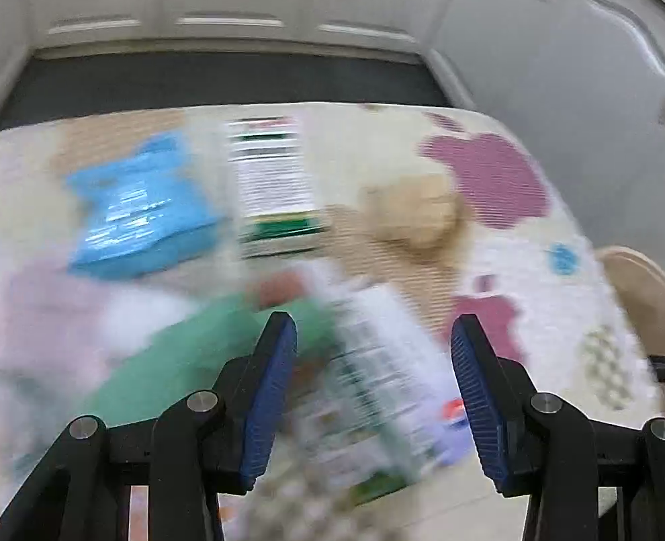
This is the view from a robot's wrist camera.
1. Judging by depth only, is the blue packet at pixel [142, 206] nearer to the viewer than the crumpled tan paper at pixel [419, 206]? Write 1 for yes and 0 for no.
1
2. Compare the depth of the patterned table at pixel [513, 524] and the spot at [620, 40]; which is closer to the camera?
The patterned table at pixel [513, 524]
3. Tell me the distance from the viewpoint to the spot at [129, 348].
~188 millimeters
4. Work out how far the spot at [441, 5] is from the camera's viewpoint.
~1146 millimeters
